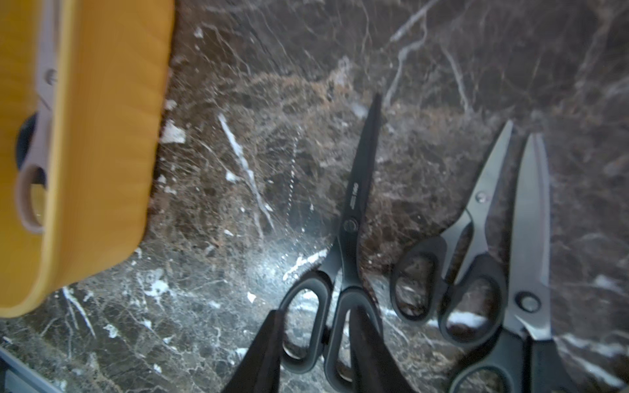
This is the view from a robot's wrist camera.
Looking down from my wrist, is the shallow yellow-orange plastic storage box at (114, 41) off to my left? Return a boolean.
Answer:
True
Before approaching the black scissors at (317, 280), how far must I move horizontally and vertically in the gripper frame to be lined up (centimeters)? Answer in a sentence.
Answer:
The alignment correction needed for the black scissors at (317, 280) in gripper coordinates is 0.3 centimeters to the right and 2.4 centimeters down.
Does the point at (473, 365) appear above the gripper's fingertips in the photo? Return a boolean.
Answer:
False.
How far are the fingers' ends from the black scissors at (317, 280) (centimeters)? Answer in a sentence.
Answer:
Measured from the fingertips, the black scissors at (317, 280) is 5.1 centimeters away.
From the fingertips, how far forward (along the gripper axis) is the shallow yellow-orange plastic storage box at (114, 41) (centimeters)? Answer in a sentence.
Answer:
The along-axis distance from the fingertips to the shallow yellow-orange plastic storage box at (114, 41) works out to 7.9 centimeters.
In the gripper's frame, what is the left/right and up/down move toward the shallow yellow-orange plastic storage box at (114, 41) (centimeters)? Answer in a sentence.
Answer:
The alignment correction needed for the shallow yellow-orange plastic storage box at (114, 41) in the gripper's frame is 10.9 centimeters to the left and 10.5 centimeters up.
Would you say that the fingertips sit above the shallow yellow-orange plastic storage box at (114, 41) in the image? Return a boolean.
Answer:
False.
